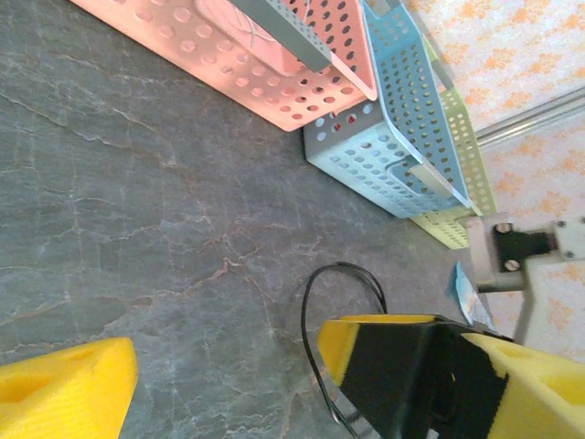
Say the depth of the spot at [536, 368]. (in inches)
It's roughly 2.8 in from the lens.
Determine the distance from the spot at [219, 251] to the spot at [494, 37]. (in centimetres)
Straight line: 66.1 cm.
